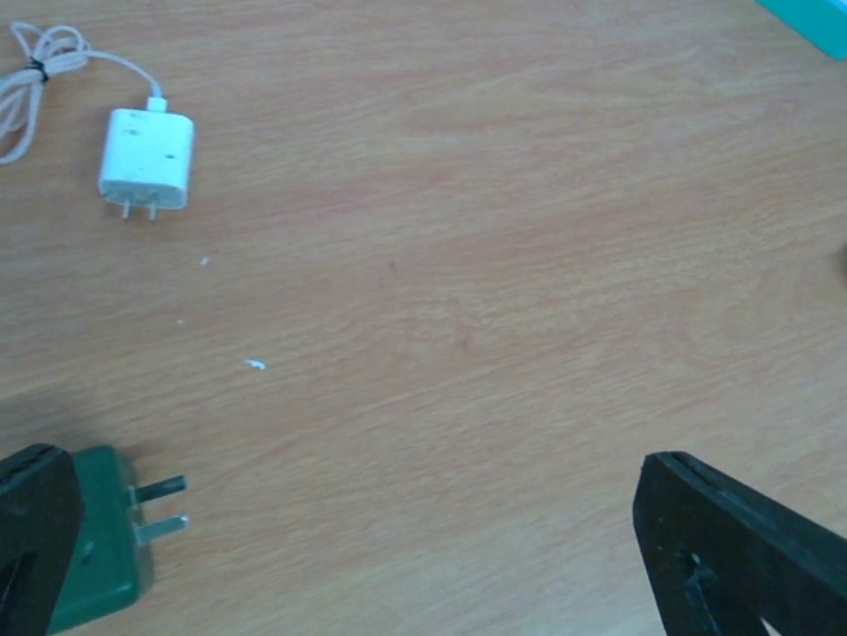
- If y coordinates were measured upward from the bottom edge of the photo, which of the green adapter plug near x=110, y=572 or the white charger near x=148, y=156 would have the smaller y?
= the green adapter plug
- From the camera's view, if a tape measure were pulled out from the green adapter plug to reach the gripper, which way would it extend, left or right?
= right
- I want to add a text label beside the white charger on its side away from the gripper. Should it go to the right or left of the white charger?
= left
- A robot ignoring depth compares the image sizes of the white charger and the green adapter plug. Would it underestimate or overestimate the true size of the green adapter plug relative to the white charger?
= overestimate
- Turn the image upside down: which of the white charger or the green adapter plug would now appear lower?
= the white charger
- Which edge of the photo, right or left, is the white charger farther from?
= right
